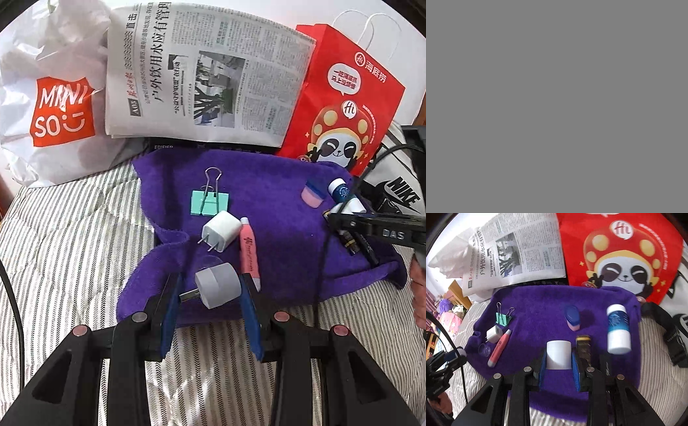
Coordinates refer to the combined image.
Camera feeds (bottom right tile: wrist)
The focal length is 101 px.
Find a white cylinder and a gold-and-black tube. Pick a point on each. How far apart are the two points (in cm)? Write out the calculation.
White cylinder: at (558, 355), depth ≈ 10.2 cm
Gold-and-black tube: at (583, 346), depth ≈ 14.6 cm
Offset across the image ≈ 3.7 cm
Depth offset = 14.6 - 10.2 = 4.4 cm
Total distance = √(offset across the image² + depth offset²) = √(3.7² + 4.4²) = 5.7 cm
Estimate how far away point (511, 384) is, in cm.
6.4
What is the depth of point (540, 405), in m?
0.115
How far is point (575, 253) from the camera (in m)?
0.142
